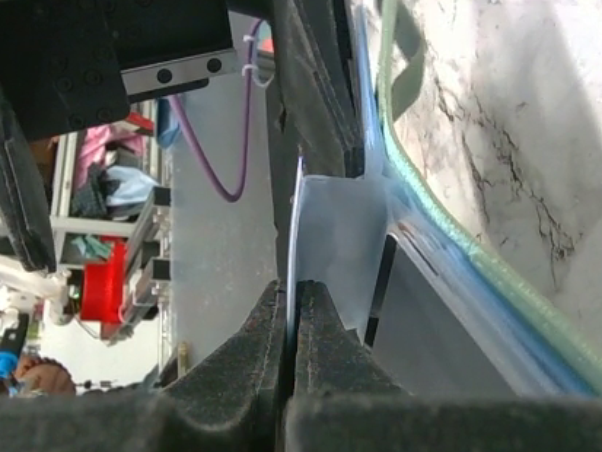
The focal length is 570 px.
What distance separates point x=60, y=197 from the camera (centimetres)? 211.6 cm
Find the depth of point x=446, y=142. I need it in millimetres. 280 mm
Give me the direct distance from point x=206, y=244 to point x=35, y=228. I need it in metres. 0.521 m
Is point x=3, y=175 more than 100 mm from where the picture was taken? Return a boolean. True
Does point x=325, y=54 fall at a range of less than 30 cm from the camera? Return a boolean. True
